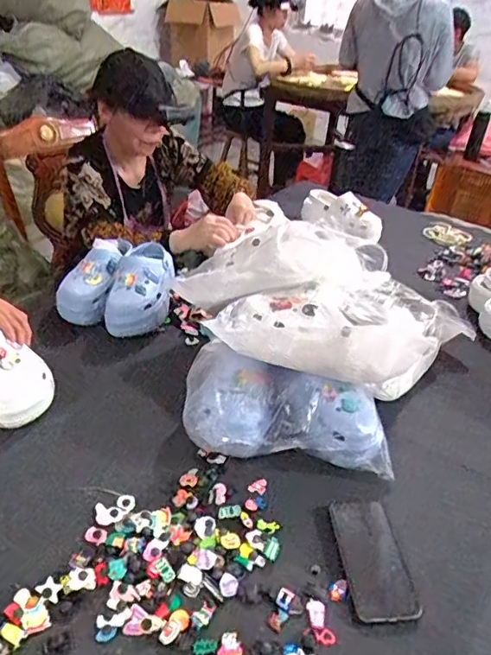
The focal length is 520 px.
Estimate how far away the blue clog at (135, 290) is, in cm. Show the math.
Edges: (146, 243), (131, 337)
Actual size parallel to the image plane ~ 19.6 cm
Size in the image = sqrt((146 - 131)**2 + (337 - 243)**2) = 95 px
Distance from the camera = focal length * actual size / size in the image = 520 * 19.6 / 95 = 107.3 cm
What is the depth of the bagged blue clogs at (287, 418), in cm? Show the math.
Edges: (185, 392), (385, 436)
Actual size parallel to the image plane ~ 31.3 cm
Size in the image = sqrt((385 - 185)**2 + (436 - 392)**2) = 205 px
Distance from the camera = focal length * actual size / size in the image = 520 * 31.3 / 205 = 79.4 cm
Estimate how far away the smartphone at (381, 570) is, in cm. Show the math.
Edges: (358, 501), (391, 623)
Actual size parallel to the image plane ~ 16.4 cm
Size in the image = sqrt((391 - 358)**2 + (623 - 501)**2) = 126 px
Distance from the camera = focal length * actual size / size in the image = 520 * 16.4 / 126 = 67.7 cm
